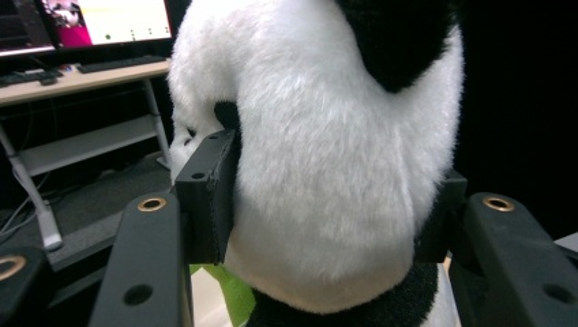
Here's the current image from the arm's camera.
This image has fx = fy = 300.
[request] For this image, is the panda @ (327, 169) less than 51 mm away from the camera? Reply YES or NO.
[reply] NO
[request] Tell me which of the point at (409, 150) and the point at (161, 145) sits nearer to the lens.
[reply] the point at (409, 150)
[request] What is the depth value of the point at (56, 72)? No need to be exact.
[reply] 1452 mm
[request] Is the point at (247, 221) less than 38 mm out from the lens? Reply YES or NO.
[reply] NO
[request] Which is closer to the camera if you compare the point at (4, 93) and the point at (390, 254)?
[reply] the point at (390, 254)
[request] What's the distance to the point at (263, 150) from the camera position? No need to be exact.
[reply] 80 mm
